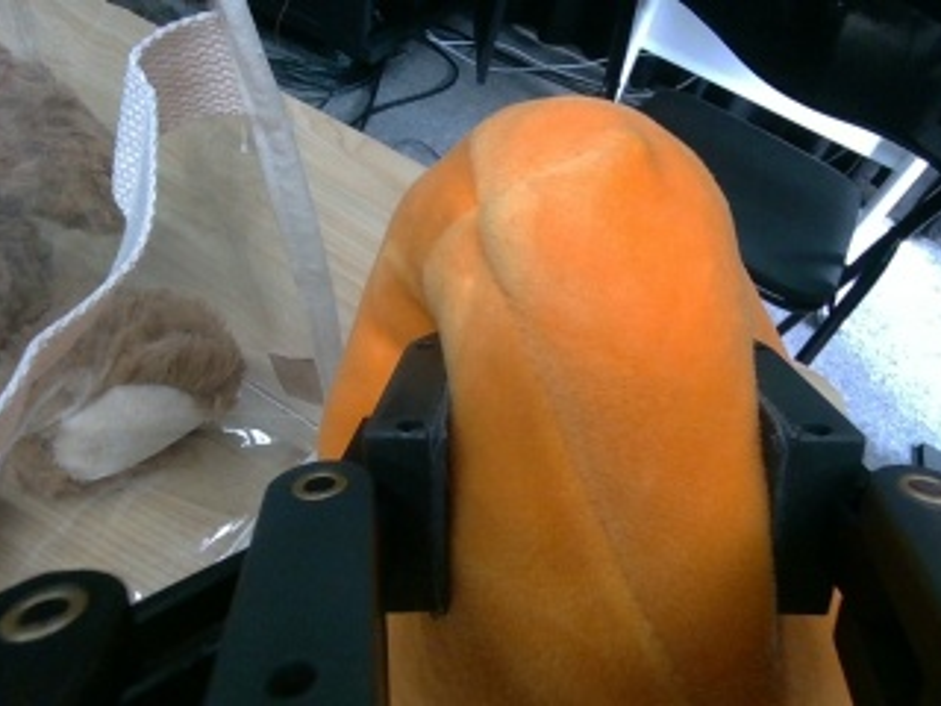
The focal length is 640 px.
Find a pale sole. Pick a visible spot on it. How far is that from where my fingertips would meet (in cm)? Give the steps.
Where the fingertips would meet: pixel (570, 389), depth ~ 11.2 cm
Pale sole: pixel (139, 404), depth ~ 21.4 cm
Ahead = object depth - fingertip depth = 21.4 - 11.2 = 10.2 cm
Right of the fingertips ~ -13.6 cm
Down from the fingertips ~ 1.1 cm
Total distance = sqrt(ahead**2 + right**2 + down**2) = sqrt(10.2**2 + (-13.6)**2 + 1.1**2) = 17.0 cm
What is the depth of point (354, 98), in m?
1.555
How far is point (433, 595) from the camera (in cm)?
7.8
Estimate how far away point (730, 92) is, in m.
1.787
